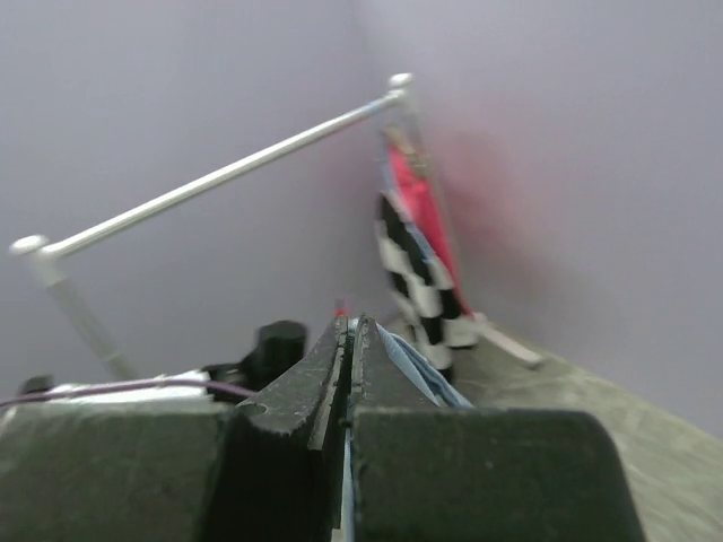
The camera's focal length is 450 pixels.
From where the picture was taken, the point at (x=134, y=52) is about 0.733 m away.
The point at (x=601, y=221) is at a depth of 0.670 m.
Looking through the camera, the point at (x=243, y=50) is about 0.825 m away.
